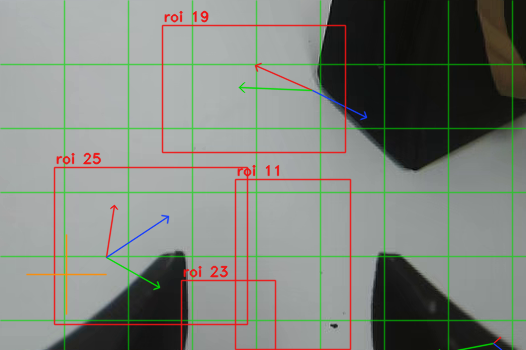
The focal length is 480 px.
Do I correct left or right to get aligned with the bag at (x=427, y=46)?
right
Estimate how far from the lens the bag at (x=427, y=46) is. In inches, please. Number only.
13.6
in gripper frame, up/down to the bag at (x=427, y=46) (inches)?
up 1.1
